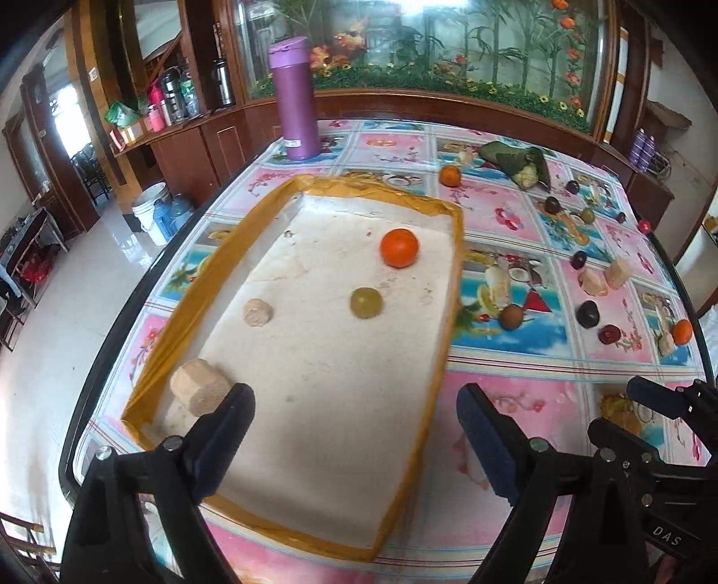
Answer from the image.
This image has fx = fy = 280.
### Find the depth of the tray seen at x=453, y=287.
About 19 cm.

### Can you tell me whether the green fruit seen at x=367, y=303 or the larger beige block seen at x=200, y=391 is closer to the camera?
The larger beige block is the nearer one.

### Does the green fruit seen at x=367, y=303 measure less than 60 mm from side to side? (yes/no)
yes

